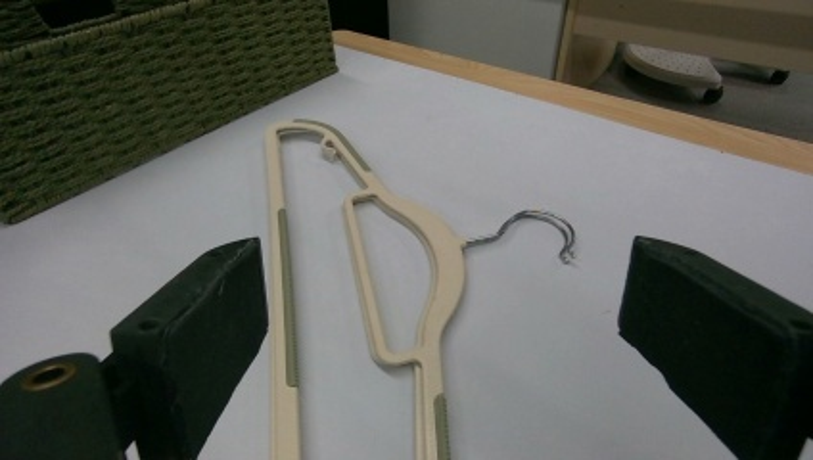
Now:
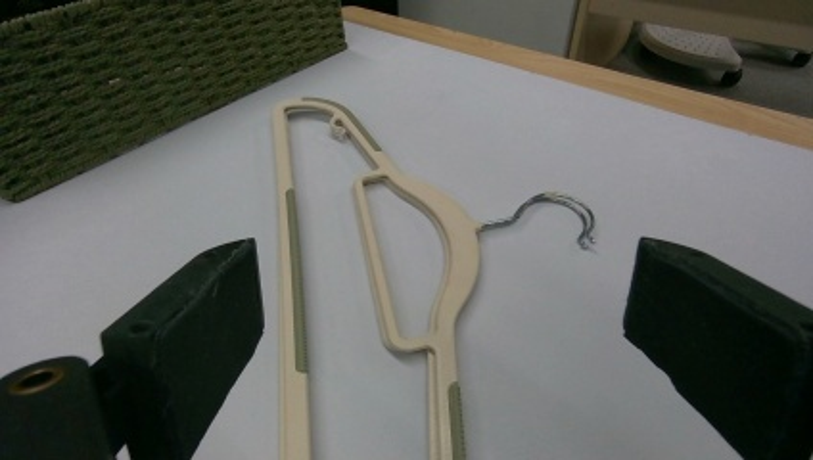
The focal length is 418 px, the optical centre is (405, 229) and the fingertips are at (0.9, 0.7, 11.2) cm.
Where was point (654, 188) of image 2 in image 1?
[632, 204]
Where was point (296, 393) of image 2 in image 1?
[286, 407]
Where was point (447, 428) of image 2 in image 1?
[433, 438]
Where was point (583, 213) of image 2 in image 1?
[565, 229]
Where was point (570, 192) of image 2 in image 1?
[552, 209]
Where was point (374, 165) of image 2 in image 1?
[364, 185]
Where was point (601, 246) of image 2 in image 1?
[581, 260]
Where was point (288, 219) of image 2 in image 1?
[280, 237]
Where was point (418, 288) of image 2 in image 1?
[406, 303]
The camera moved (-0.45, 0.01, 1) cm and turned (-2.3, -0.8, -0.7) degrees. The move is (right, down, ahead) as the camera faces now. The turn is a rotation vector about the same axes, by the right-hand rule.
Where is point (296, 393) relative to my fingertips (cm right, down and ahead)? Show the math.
In image 1: (286, 407)
Lens distortion: small
Without the rotation = (286, 407) rotated by (2.3, 0.8, 0.7) degrees = (292, 385)
Parallax in y = 385 − 393 = -8 px, too small to triangulate
Depth ≈ 21.1 cm
Right of the camera ≈ -5.6 cm
Down from the camera ≈ 8.4 cm
Offset = (right, down, depth) − fingertips = (-5.6, 8.4, 21.1) − (0.9, 0.7, 11.2) = (-6.5, 7.7, 9.9) cm
Between the fingers? no
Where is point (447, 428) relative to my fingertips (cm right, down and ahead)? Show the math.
In image 1: (433, 438)
Lens distortion: small
Without the rotation = (433, 438) rotated by (2.3, 0.8, 0.7) degrees = (436, 418)
Parallax in x = 436 − 447 = -11 px
Pixels from centre = 436 − 405 = 31 px
Depth = (focal length × move right − pixels from centre × move ahead) / parallax = (418 × (-0.45) − 31 × 1) / (-11) = (-188.1 − 31) / (-11) = -219.1 / (-11) = 19.9 cm
Right of the camera = (x − centre x) × depth / focal length = (447 − 405) × 19.9 / 418 = 2.0 cm
Down from the camera = (y − centre y) × depth / focal length = (428 − 229) × 19.9 / 418 = 9.5 cm
Offset = (right, down, depth) − fingertips = (2.0, 9.5, 19.9) − (0.9, 0.7, 11.2) = (1.1, 8.8, 8.7) cm
Between the fingers? no
